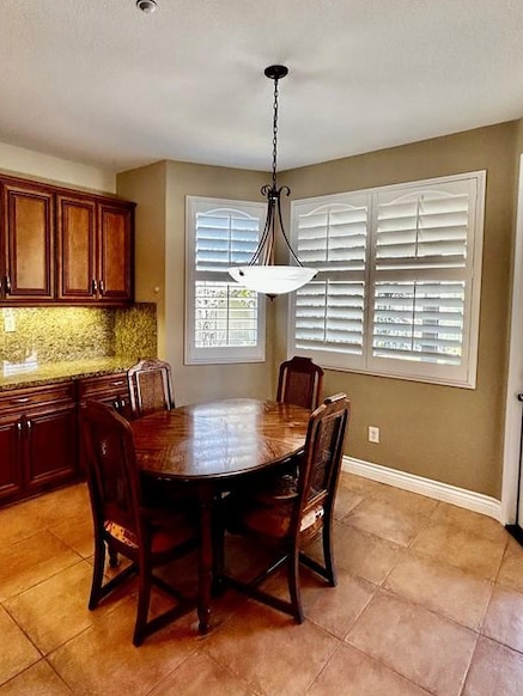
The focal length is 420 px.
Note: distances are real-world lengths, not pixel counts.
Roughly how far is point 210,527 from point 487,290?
2.42 metres

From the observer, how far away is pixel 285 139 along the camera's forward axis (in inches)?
120

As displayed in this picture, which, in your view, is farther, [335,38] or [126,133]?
[126,133]

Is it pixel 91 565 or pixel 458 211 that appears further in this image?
pixel 458 211

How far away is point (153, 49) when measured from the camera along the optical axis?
183 cm

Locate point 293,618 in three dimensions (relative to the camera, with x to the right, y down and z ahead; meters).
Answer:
(0.14, 1.27, 2.09)

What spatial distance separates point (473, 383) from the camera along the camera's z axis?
312 cm

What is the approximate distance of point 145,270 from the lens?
3.74 m

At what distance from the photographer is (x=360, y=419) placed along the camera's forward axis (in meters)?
3.65

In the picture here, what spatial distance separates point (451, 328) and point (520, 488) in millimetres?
1127

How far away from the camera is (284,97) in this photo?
2.37 m

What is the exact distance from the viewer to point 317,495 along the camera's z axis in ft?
7.10

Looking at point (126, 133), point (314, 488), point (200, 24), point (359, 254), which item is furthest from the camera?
point (359, 254)

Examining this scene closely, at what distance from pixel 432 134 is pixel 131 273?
8.98 ft

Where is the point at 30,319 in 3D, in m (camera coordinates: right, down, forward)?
(-2.00, -0.25, 3.41)

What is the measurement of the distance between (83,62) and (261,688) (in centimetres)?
291

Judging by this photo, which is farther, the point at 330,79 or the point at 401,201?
the point at 401,201

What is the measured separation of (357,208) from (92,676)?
3.38 meters

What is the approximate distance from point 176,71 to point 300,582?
9.17ft

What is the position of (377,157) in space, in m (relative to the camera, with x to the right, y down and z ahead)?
(0.92, -1.55, 3.33)

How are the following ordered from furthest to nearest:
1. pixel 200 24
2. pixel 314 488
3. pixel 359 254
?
pixel 359 254 > pixel 314 488 > pixel 200 24

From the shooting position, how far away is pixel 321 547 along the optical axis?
2734 millimetres

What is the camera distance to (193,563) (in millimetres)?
2440
